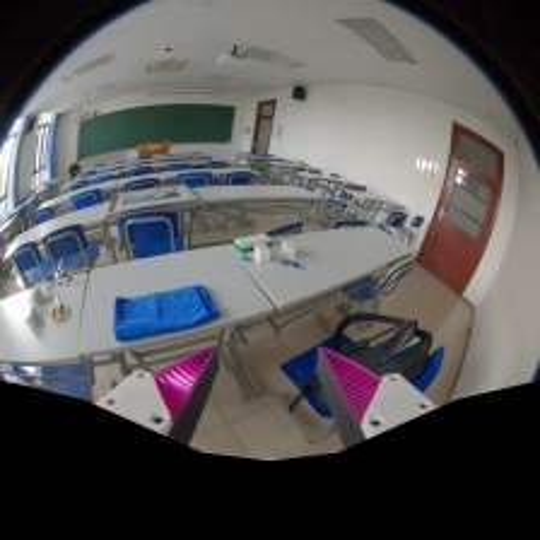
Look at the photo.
### Please identify which of the blue towel at pixel <165, 312> and the spot at pixel <112, 210> is nearest the camera. Format: JSON
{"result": "blue towel at pixel <165, 312>"}

### What is the depth value of the grey desk at pixel <121, 333>? Report lengths in millimetres. Format: JSON
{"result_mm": 411}

### camera to the blue chair at pixel <435, 372> distance pls
Report lengths in millimetres. Format: JSON
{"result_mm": 460}

### Depth to the spot at pixel <442, 261>, please. Report lengths in millimetres. Format: JSON
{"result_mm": 2793}

### What's the depth of the spot at pixel <283, 136> in this frame? Report lengths in millimetres. Format: JSON
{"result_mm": 5184}

